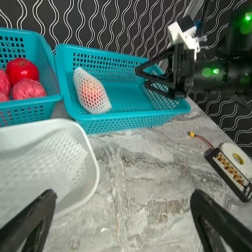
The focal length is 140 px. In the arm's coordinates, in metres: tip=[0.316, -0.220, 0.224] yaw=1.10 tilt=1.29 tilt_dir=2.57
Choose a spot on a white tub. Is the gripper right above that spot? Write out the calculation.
White tub: pixel (94, 168)
Going straight down, the gripper lands at: (82, 243)
Error right in the image ≈ -0.006 m (measured parallel to the ground, though from here the point appears right of the landing spot)
Error up in the image ≈ 0.093 m
Image right, in the arm's axes = (cos(yaw), sin(yaw)) = (cos(1.10), sin(1.10)) = (0.454, 0.891)
Image up, in the arm's axes = (-sin(yaw), cos(yaw)) = (-0.891, 0.454)
Move = error right × image right + error up × image up = -0.006 × (0.454, 0.891) + 0.093 × (-0.891, 0.454) = (-0.086, 0.037) m
New position = tip + move = (0.316, -0.220) + (-0.086, 0.037) = (0.230, -0.183) m
Distance to move = √((-0.086)² + 0.037²) = 0.094 m
Lined up (within 0.02 m)? 0.094 ≥ 0.02, so no
